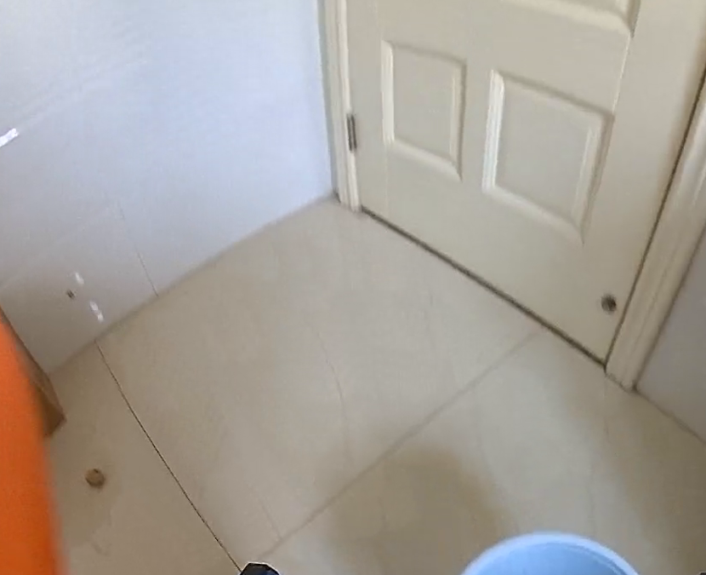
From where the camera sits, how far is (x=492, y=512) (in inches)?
32.33

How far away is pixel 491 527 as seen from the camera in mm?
802

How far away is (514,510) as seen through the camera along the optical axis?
32.20 inches

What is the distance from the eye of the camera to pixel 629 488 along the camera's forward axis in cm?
80.9

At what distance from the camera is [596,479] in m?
0.835
